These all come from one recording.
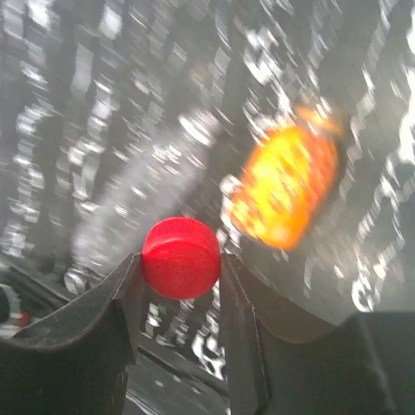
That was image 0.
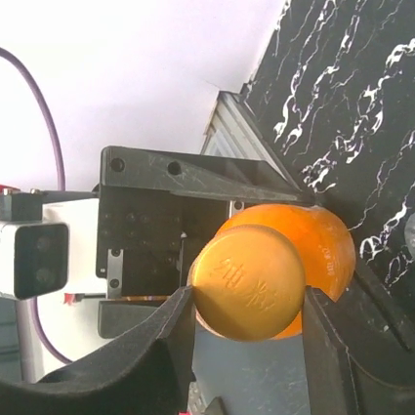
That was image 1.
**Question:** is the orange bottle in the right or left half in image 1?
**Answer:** right

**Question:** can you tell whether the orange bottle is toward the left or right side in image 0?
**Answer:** right

